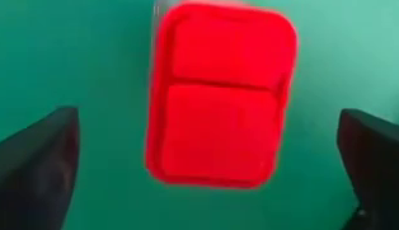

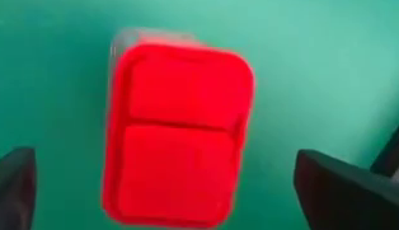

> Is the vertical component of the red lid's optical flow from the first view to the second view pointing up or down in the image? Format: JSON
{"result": "down"}
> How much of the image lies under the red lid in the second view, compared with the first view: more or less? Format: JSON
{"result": "less"}
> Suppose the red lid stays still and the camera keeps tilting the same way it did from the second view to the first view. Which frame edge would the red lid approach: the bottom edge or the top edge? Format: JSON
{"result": "the top edge"}
